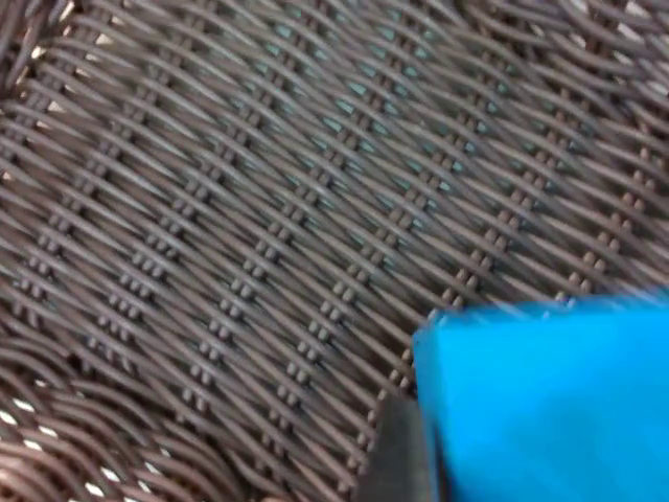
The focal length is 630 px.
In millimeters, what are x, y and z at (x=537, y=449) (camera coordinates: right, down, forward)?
(28, 25, 89)

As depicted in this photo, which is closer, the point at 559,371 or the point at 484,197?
the point at 559,371

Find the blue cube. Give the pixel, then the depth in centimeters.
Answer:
(554,409), 9.0 centimeters

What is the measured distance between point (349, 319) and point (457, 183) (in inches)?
1.64

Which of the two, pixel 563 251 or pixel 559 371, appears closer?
pixel 559 371

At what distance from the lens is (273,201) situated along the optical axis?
15.6 cm

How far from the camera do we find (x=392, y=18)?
0.528ft

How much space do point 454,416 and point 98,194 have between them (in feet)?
0.357

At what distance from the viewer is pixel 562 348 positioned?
0.301ft

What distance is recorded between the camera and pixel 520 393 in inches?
3.58

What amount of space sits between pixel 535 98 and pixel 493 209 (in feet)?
0.093

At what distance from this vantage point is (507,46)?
0.155m

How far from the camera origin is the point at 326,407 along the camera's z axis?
0.483 feet

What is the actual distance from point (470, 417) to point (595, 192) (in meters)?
0.082

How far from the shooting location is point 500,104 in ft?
0.506

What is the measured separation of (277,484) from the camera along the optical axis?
0.476 ft

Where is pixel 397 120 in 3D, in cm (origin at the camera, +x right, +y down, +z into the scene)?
(1.6, -3.6, 15.6)
